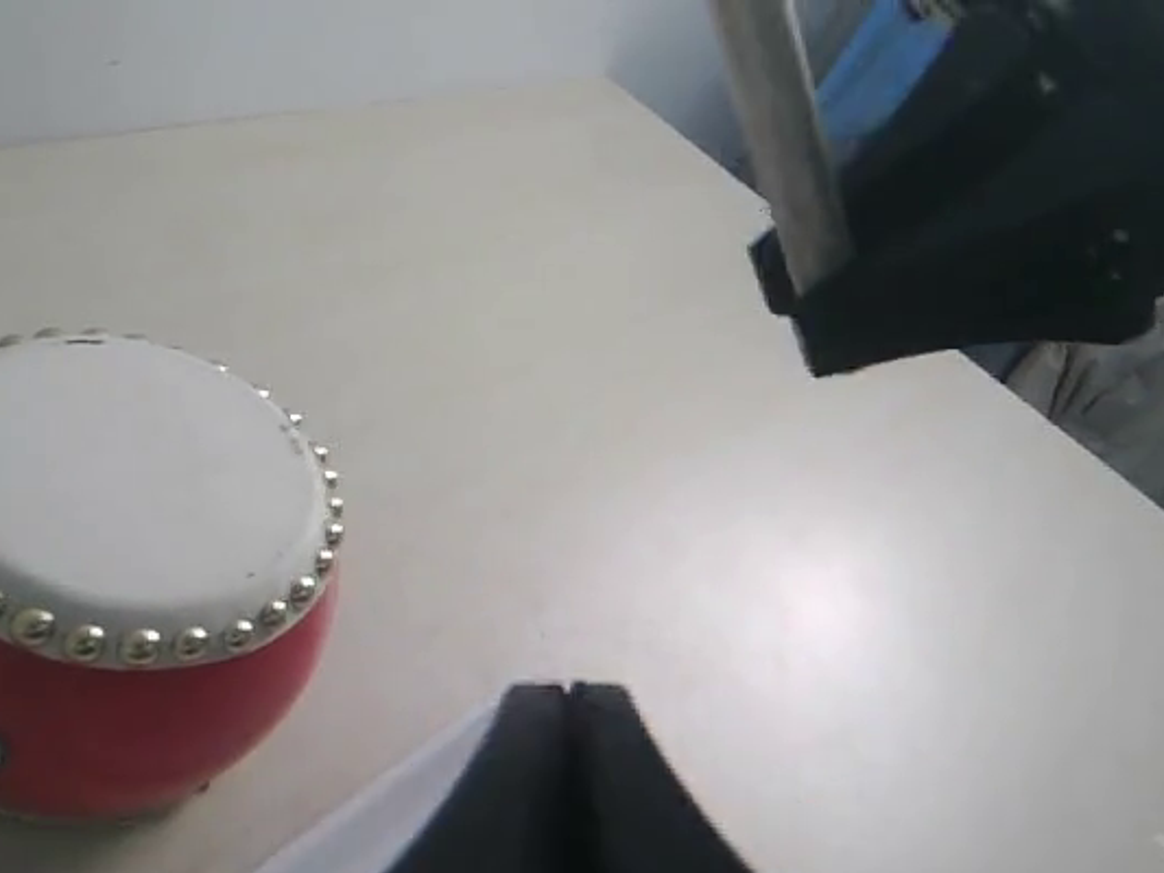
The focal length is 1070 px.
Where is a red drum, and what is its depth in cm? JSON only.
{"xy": [105, 544], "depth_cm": 29.2}
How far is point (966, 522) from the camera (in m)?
0.74
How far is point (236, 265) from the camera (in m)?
0.59
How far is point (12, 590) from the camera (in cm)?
27.5
